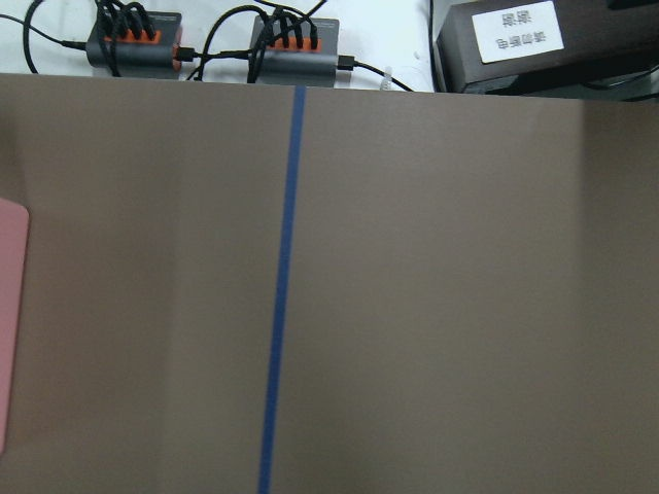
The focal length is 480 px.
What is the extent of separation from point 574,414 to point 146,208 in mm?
409

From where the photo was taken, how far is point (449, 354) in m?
0.408

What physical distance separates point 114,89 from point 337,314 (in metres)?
0.284

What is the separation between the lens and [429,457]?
0.403m

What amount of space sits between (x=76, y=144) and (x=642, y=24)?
54.1 cm

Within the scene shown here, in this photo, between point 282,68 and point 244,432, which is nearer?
point 244,432

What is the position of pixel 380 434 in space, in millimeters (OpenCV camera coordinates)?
(42, 161, 405)

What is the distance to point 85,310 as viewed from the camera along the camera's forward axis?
415 millimetres

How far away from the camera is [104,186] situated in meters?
0.422

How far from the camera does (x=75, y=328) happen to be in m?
0.414

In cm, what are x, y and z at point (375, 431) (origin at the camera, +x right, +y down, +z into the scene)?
(3.8, 15.9, 40.5)

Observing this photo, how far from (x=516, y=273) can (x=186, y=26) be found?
440mm

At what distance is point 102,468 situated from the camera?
1.332 feet

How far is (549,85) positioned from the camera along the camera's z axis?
0.484 m

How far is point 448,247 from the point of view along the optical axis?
414mm

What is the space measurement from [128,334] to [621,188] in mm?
448

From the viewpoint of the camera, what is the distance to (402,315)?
411mm

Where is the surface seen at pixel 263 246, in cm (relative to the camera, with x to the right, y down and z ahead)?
(-5.9, 0.1, 41.7)

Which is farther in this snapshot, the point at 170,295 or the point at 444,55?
the point at 444,55

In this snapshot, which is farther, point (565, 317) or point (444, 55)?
point (444, 55)

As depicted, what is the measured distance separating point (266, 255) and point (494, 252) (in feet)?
0.652
